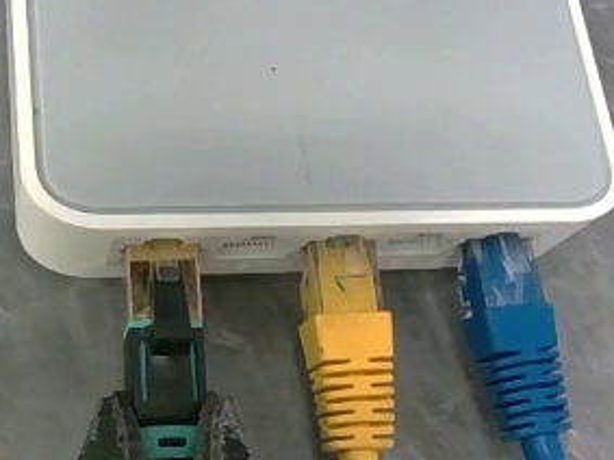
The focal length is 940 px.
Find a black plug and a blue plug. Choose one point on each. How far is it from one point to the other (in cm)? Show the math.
Black plug: pixel (163, 317), depth ~ 14.1 cm
Blue plug: pixel (508, 328), depth ~ 15.6 cm
Offset across the image ~ 5.7 cm
Depth offset = 15.6 - 14.1 = 1.5 cm
Total distance = sqrt(offset across the image**2 + depth offset**2) = sqrt(5.7**2 + 1.5**2) = 5.9 cm
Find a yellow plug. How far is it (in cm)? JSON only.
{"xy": [343, 339], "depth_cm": 15.0}
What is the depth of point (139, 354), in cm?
14.0
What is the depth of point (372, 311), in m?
0.151
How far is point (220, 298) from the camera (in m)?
0.167
